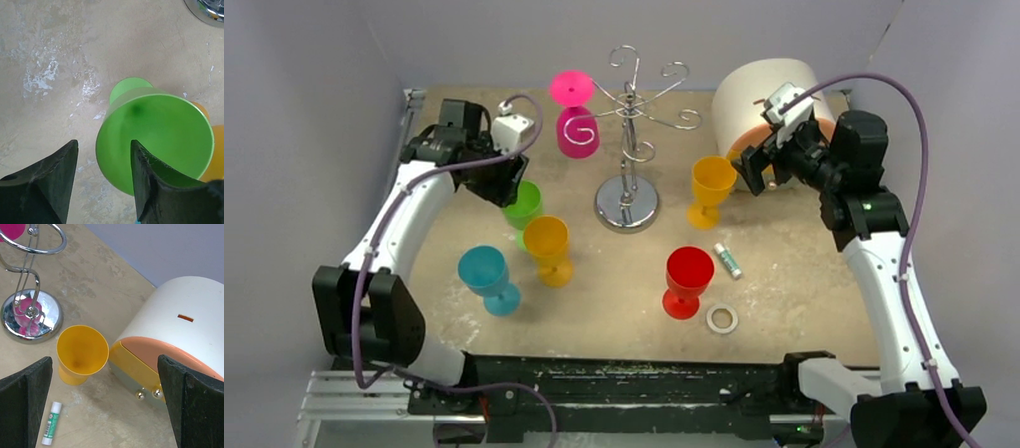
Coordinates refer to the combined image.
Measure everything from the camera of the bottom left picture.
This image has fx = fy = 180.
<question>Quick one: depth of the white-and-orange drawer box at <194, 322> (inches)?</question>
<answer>10.5</answer>
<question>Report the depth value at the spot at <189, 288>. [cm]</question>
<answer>31.4</answer>
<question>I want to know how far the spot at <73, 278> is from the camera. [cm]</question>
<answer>53.5</answer>
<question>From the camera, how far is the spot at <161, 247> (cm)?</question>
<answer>53.3</answer>
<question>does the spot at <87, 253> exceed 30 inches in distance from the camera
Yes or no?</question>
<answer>No.</answer>
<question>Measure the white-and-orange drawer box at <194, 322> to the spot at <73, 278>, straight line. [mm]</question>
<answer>385</answer>
